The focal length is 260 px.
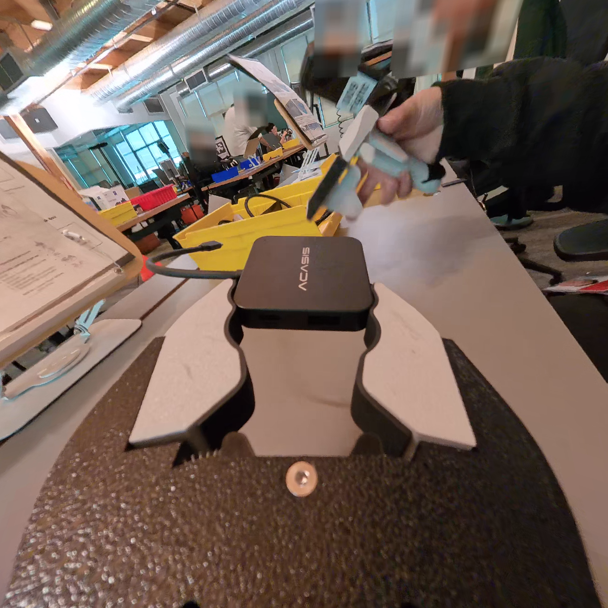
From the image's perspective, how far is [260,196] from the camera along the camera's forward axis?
0.602m

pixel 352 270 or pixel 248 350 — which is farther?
pixel 248 350

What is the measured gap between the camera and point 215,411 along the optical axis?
0.213 ft

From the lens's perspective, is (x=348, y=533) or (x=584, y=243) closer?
(x=348, y=533)

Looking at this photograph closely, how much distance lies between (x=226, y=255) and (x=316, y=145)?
90.1 cm

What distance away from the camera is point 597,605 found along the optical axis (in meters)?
0.038

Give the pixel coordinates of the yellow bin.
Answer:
(250,237)

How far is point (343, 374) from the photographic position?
0.238 m

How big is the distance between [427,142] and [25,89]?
20.807ft

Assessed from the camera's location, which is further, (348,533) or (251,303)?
(251,303)

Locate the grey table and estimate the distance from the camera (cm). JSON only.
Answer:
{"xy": [444, 296], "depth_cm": 28.2}

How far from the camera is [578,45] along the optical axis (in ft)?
2.784

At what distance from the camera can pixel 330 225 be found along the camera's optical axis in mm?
448

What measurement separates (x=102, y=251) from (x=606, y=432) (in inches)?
22.78

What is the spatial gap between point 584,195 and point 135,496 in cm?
45.8

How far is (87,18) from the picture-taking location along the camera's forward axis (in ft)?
9.915

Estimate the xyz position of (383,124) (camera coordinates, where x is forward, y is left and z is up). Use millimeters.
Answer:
(231, -72, 162)

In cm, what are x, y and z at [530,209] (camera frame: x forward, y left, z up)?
(97.3, -86.6, 36.2)

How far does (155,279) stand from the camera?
0.658 meters
